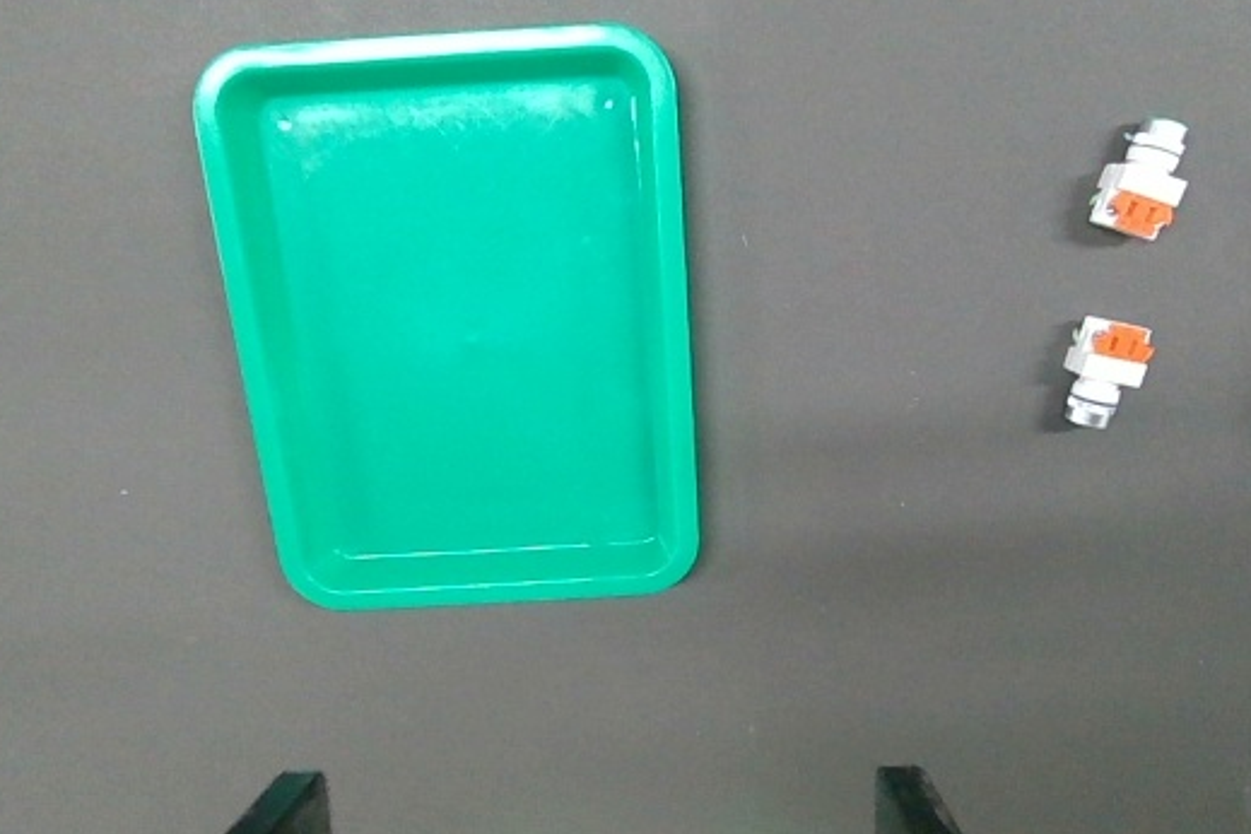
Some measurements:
Measured side to side, is the green tray larger than 50 cm? Yes or no? -> no
Could you estimate how far the green tray is from the camera? Give it in cm. -> 54.9
